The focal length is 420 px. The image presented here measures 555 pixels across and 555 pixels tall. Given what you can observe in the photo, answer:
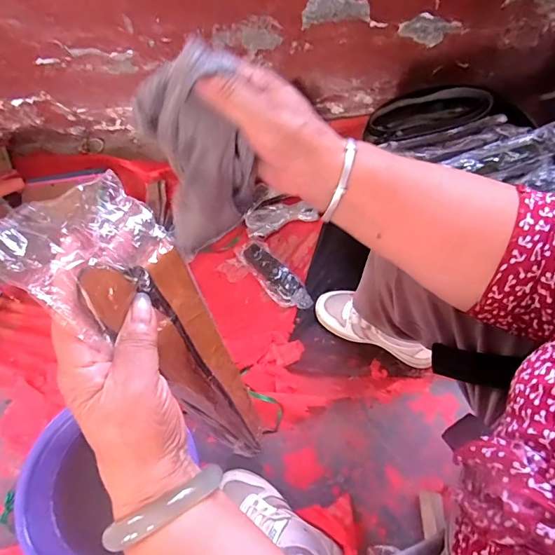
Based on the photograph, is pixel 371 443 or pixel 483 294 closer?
pixel 483 294

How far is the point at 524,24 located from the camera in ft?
2.872

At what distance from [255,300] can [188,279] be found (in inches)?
24.53

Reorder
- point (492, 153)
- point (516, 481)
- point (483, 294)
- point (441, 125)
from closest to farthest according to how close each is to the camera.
point (516, 481)
point (483, 294)
point (492, 153)
point (441, 125)

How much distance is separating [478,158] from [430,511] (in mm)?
601

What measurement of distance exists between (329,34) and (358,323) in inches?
23.89

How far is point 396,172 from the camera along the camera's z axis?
12.26 inches

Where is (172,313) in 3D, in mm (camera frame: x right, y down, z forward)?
(-70, 24, 281)

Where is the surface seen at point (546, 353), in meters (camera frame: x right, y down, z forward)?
(0.183, 0.052, 0.288)

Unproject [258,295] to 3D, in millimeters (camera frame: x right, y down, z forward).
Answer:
(-40, 39, 913)

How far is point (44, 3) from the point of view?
0.826m

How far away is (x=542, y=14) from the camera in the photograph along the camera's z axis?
0.858 m

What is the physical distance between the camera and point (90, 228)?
0.244 meters

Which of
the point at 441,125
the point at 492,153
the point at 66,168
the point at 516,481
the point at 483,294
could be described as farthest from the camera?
the point at 66,168

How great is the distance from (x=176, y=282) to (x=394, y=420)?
0.629 metres

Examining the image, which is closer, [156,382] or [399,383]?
[156,382]

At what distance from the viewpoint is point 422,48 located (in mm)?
926

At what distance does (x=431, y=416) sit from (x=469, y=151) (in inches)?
19.23

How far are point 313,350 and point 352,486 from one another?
249mm

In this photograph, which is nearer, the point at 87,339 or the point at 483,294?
the point at 87,339

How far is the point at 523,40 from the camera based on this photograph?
0.906m

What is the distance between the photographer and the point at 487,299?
331 mm

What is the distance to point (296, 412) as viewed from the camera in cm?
79.8
